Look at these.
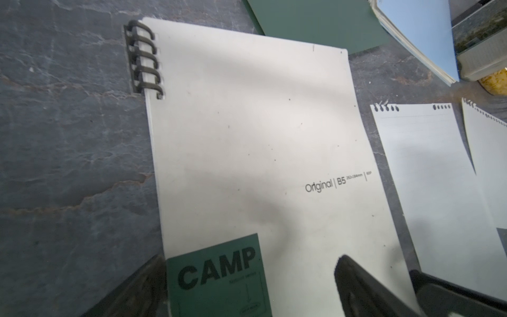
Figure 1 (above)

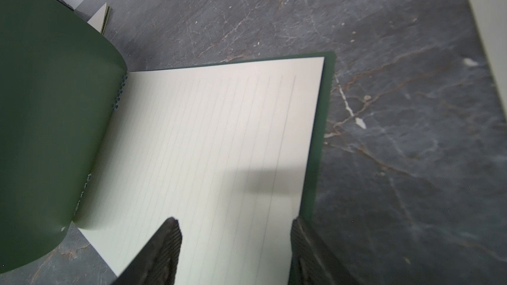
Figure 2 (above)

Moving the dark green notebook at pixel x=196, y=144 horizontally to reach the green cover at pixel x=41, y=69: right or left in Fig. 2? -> left
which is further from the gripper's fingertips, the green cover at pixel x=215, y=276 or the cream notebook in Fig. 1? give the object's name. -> the cream notebook
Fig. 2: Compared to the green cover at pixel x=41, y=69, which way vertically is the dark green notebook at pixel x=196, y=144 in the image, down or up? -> down
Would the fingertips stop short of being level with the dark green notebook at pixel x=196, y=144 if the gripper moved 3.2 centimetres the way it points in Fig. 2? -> yep
